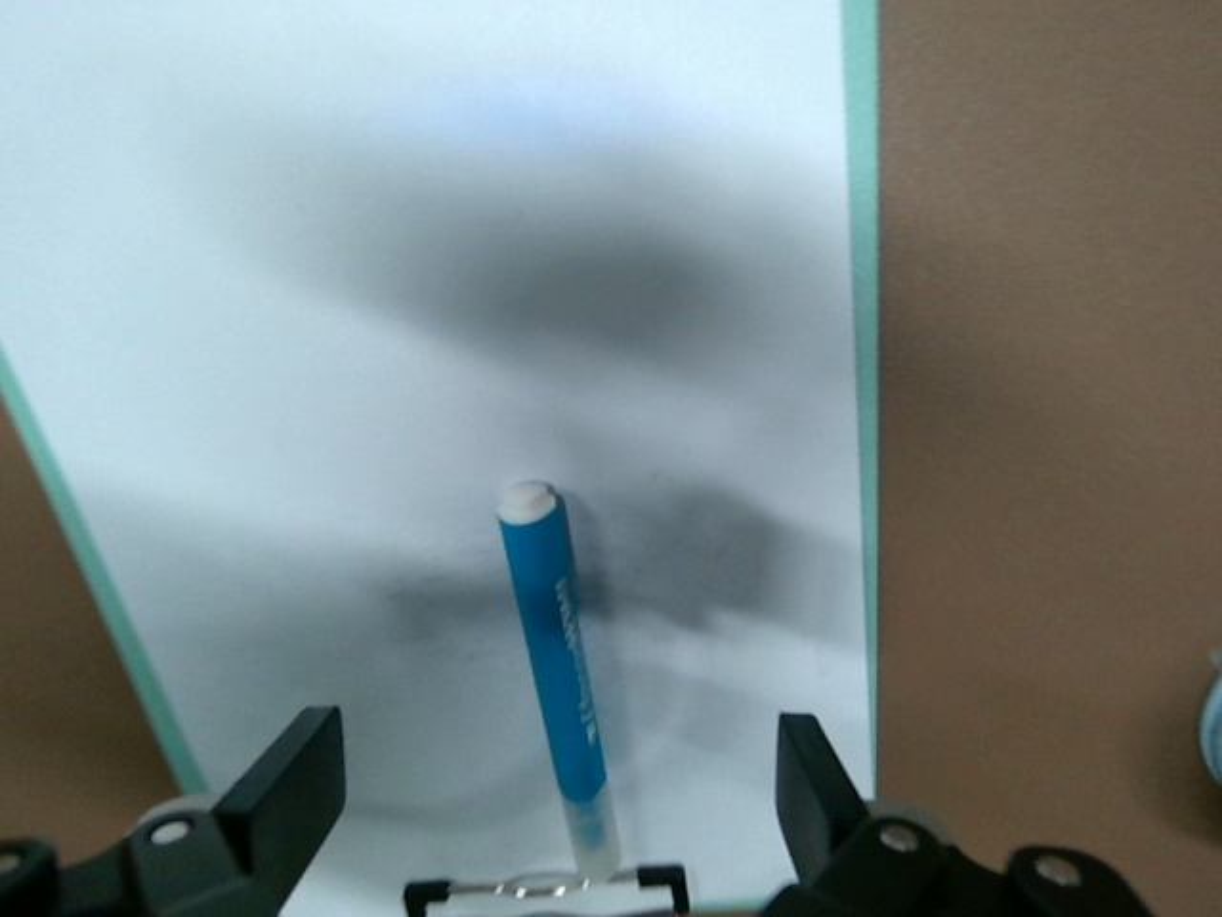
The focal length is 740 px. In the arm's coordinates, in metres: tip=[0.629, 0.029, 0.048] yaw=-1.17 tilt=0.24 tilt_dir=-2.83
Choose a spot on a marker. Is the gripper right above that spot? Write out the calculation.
Marker: at (558, 660)
Going straight down, the gripper lands at: (576, 636)
Gap right in the picture: about -0.006 m
Gap up in the picture: about -0.006 m
Picture right, in the arm's axes = (cos(yaw), sin(yaw)) = (cos(-1.17), sin(-1.17)) = (0.390, -0.921)
Picture up, in the arm's axes = (-sin(yaw), cos(yaw)) = (0.921, 0.390)
Move = gap right * picture right + gap up * picture up = -0.006 * (0.390, -0.921) + (-0.006) * (0.921, 0.390) = (-0.008, 0.003) m
Target = tip + move = (0.629, 0.029) + (-0.008, 0.003) = (0.621, 0.032) m
Distance to move = sqrt((-0.008)^2 + 0.003^2) = 0.009 m
Lined up (within 0.02 m)? 0.009 < 0.02, so yes
